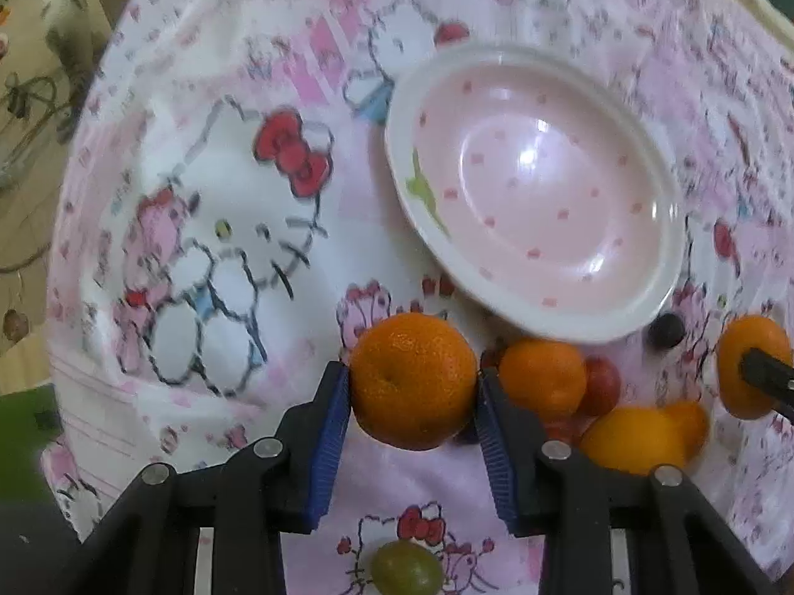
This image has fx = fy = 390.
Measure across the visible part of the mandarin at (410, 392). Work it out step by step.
True size ≈ 4.3 cm
Edge pixels: (403, 449), (420, 313)
Size in pixels = √((420 - 403)² + (449 - 313)²) = 137 px
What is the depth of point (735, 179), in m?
0.252
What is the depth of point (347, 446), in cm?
15.3
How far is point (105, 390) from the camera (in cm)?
12.9
